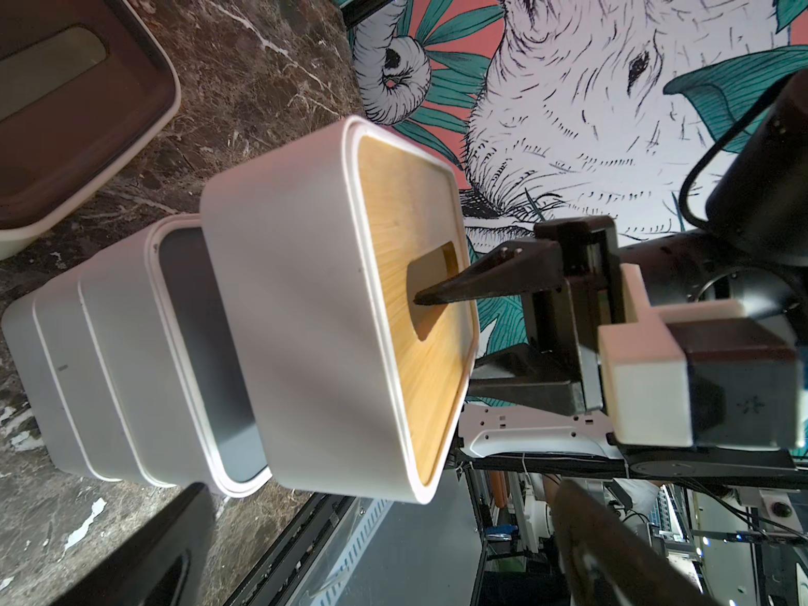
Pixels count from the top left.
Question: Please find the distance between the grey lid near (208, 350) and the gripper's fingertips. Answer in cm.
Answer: 9.6

